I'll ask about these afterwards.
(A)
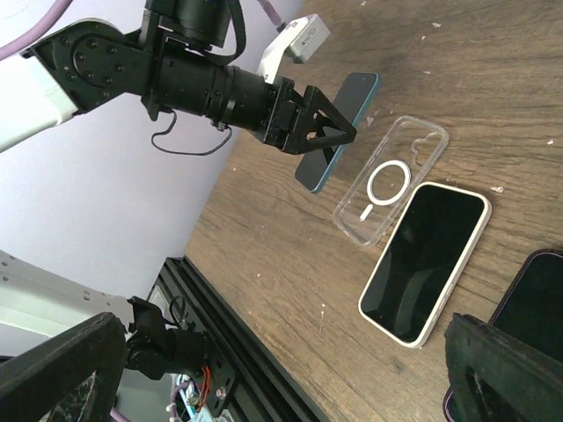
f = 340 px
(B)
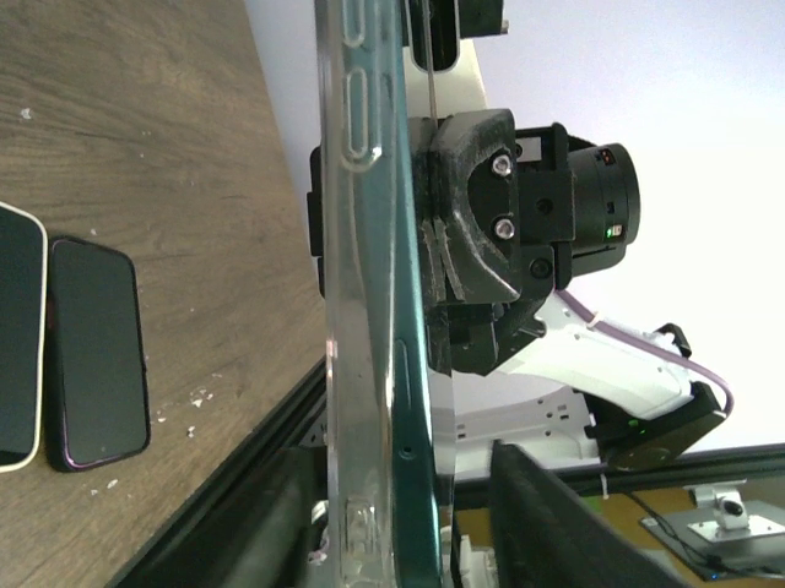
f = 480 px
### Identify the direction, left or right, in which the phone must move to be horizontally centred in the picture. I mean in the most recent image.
right

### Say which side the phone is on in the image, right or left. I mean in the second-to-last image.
right

